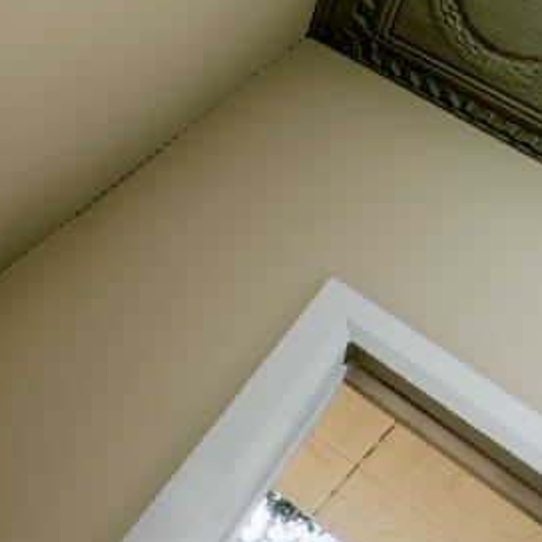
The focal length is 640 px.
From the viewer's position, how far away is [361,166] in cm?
156

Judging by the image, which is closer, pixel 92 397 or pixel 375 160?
pixel 92 397

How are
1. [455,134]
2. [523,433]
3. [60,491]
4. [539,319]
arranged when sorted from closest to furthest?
[60,491], [523,433], [539,319], [455,134]

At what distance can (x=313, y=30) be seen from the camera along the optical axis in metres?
1.81

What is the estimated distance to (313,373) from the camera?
1215mm

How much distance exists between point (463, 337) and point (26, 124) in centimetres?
93

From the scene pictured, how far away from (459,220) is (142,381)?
32.7 inches

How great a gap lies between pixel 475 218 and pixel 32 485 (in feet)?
3.61

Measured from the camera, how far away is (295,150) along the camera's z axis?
155 centimetres

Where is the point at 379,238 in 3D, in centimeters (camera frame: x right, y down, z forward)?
(24, -8, 144)

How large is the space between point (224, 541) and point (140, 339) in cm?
36

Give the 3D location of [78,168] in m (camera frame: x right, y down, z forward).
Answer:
(-0.38, -0.21, 1.21)

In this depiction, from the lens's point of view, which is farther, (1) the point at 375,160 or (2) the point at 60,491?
(1) the point at 375,160

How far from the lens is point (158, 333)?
120cm

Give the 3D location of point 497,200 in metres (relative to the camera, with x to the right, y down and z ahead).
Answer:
(0.55, -0.18, 1.59)

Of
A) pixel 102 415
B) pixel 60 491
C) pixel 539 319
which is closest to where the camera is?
pixel 60 491

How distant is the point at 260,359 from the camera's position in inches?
47.8

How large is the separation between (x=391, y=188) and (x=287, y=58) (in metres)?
0.51

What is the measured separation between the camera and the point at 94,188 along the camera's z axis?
1.31 m

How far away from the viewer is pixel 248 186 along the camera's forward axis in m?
1.45

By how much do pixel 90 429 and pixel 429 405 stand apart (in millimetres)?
623

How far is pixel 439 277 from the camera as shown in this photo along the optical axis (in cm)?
141

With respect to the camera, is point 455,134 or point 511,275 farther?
point 455,134
